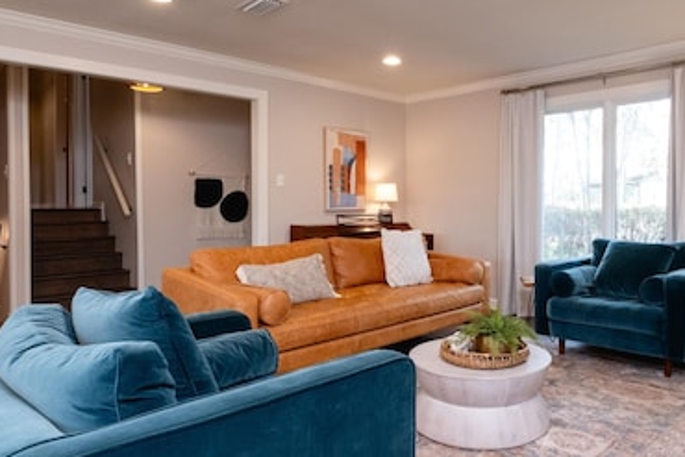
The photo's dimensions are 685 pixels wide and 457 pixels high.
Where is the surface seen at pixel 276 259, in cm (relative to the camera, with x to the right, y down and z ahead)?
(-44, 22, 408)

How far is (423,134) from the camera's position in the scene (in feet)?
20.1

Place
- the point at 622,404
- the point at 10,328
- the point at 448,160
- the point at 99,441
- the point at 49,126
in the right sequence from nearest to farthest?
the point at 99,441, the point at 10,328, the point at 622,404, the point at 448,160, the point at 49,126

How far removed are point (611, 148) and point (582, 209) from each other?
62cm

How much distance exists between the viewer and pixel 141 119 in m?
6.02

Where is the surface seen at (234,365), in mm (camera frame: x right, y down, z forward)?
(-365, 483, 2034)

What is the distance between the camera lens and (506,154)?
5.16 metres

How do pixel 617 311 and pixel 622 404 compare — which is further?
pixel 617 311

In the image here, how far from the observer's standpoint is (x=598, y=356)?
380 centimetres

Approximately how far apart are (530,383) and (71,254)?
5.57 m

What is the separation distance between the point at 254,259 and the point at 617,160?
10.4 ft

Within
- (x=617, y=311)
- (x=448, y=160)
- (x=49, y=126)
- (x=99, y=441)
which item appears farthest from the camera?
(x=49, y=126)

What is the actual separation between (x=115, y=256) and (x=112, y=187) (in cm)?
81

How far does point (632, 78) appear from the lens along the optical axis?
167 inches

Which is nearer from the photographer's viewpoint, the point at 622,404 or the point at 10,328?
the point at 10,328

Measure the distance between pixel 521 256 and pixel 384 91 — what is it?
7.89ft

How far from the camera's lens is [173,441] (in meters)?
1.21

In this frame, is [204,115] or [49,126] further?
[49,126]

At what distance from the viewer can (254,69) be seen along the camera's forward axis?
5.09 meters

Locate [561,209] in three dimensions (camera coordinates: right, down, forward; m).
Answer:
(2.11, -0.18, 4.89)

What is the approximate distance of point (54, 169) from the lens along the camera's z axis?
782 cm

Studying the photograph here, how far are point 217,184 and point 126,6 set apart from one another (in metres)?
2.90

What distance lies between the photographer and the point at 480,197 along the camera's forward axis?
556cm
